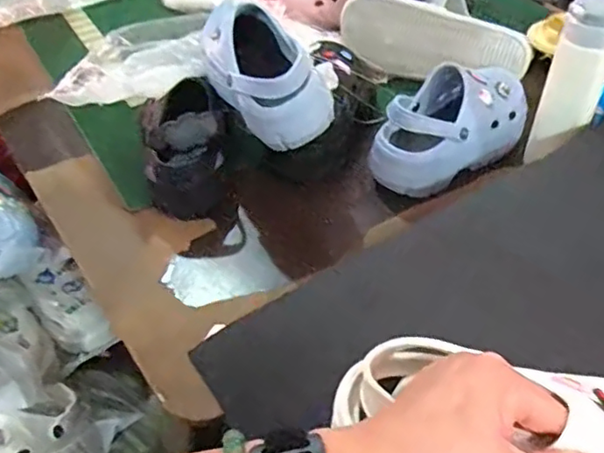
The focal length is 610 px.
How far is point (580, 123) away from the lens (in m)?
0.72

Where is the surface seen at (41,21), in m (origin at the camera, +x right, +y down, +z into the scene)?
(-0.473, -0.373, 1.112)

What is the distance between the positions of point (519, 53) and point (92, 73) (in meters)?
0.62

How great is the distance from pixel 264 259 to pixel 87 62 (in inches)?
14.26

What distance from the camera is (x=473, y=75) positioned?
78.7 cm

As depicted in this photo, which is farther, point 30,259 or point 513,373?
point 30,259

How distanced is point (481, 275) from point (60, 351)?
1.931ft

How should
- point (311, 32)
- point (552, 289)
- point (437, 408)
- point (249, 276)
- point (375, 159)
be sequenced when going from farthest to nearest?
point (311, 32) > point (375, 159) > point (249, 276) > point (552, 289) > point (437, 408)

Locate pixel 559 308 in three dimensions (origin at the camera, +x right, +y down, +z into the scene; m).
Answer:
(0.220, 0.070, 0.521)

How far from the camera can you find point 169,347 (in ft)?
2.09

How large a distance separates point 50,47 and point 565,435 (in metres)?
1.07

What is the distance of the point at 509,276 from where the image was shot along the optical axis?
0.54m

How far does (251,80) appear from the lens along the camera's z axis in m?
0.68

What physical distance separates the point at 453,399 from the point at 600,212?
0.36 m

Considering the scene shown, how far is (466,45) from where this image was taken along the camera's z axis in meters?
0.94

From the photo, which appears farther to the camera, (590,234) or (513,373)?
(590,234)

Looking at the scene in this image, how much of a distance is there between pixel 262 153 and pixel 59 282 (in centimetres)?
38.6

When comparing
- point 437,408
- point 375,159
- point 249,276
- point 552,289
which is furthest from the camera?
point 375,159

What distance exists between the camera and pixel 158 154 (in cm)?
70.0

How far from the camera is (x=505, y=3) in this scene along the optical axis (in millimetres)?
1188

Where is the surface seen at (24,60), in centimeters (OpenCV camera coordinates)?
(-45.8, -27.4, 101.0)

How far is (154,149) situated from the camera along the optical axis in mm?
706

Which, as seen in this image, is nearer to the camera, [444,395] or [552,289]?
[444,395]
